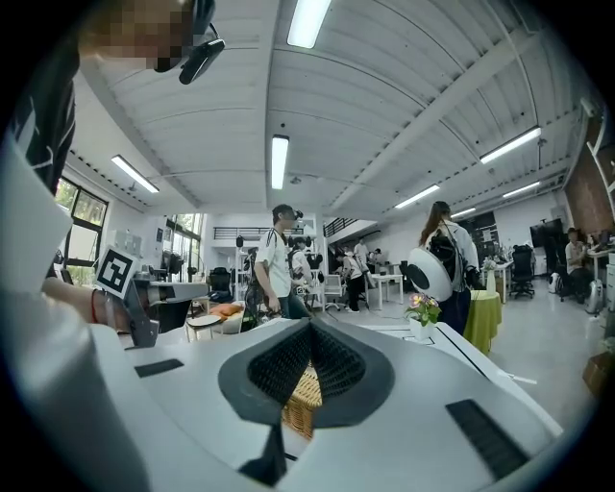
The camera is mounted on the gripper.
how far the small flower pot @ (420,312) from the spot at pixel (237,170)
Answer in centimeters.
319.2 centimeters.
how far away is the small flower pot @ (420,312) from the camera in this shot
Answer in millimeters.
377 millimeters.
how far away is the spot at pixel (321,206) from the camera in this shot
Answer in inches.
170.3 inches.
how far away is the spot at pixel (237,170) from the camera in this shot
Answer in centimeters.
244.5 centimeters.
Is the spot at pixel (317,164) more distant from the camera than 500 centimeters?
No.
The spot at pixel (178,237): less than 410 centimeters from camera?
No.
